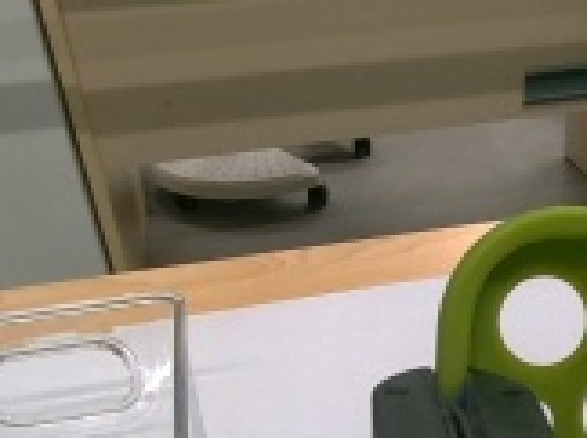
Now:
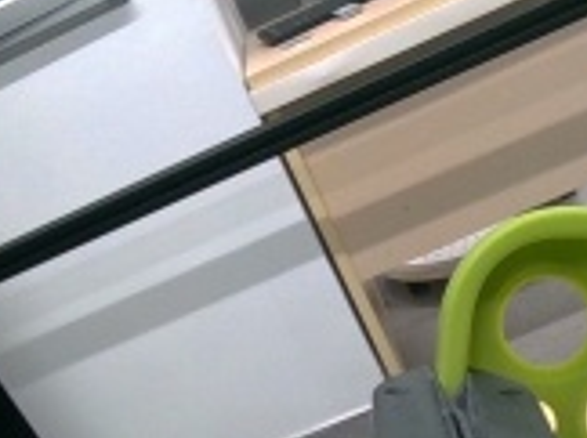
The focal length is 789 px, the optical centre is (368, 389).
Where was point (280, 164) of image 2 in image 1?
[31, 7]
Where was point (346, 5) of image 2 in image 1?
out of view
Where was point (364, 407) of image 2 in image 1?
[80, 304]
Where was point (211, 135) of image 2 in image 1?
out of view
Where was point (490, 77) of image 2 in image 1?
out of view
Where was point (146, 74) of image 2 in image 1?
out of view
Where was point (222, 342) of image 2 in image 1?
out of view
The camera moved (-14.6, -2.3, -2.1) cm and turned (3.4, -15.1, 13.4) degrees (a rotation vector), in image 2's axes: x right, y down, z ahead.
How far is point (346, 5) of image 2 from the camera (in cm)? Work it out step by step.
Match in image 1: out of view, so can't triangulate
Estimated depth ≈ 143.8 cm
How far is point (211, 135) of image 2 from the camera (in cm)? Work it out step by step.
Match in image 1: out of view, so can't triangulate
Estimated depth ≈ 129.0 cm
